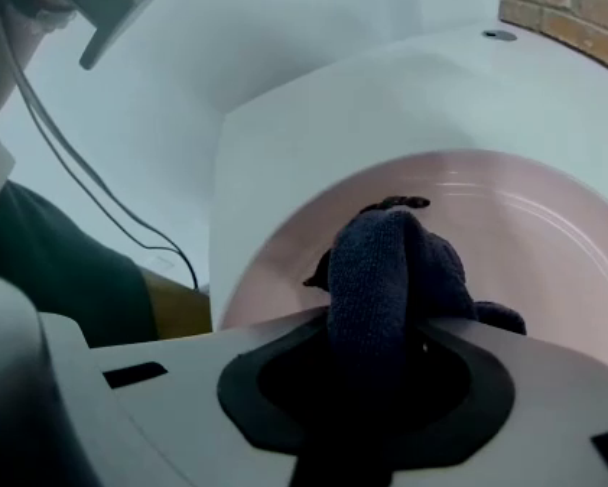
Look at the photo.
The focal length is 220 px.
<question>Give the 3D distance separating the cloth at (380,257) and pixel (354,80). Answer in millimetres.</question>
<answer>roughly 280 millimetres</answer>
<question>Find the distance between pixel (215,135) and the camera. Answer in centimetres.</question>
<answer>The camera is 42.9 centimetres from pixel (215,135).</answer>
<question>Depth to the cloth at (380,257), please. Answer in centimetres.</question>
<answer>The camera is 8.6 centimetres from the cloth at (380,257).</answer>
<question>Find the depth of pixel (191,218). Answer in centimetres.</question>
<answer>Pixel (191,218) sits about 64.7 centimetres away.</answer>
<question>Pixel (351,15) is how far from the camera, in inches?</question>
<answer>9.5 inches from the camera.</answer>
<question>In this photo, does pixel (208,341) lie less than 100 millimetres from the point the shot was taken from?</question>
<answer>Yep.</answer>
